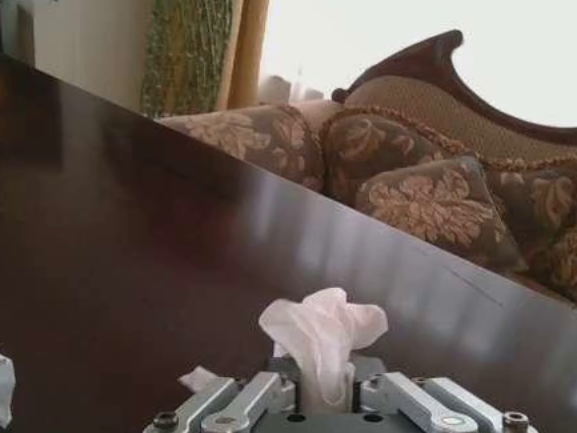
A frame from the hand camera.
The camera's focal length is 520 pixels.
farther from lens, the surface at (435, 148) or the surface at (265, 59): the surface at (265, 59)
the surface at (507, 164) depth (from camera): 132cm
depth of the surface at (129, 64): 277cm
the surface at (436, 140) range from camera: 141cm
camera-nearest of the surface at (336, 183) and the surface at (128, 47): the surface at (336, 183)
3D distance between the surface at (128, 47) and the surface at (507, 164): 209cm
